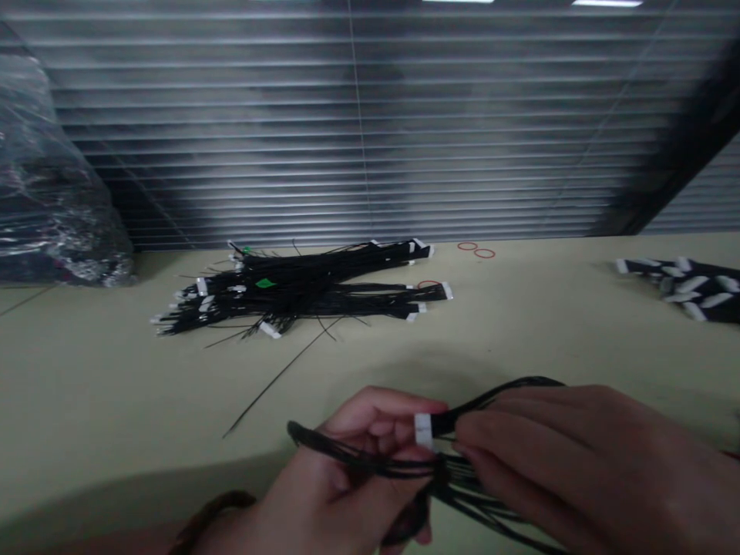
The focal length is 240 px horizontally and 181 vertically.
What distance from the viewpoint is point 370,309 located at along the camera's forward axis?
310 millimetres

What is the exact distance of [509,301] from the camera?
12.40 inches

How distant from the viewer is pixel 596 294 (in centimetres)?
32.0

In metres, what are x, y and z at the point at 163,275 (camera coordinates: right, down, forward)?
(-0.323, -0.004, 0.406)

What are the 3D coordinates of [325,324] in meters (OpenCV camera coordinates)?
(-0.050, 0.073, 0.286)

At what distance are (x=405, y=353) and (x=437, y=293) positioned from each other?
0.12 m

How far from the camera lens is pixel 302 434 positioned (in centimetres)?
12.7

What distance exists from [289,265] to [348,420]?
0.32 m

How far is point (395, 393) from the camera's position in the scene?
0.442ft

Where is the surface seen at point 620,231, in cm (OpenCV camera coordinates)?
(50.2, -12.3, 46.1)

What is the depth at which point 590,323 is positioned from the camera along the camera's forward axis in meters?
0.27

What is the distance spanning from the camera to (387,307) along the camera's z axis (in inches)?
12.27

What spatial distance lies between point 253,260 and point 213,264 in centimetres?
8.0

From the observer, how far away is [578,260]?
0.41 m

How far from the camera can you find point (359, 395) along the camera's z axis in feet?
0.45

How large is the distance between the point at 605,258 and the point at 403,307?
0.39 meters
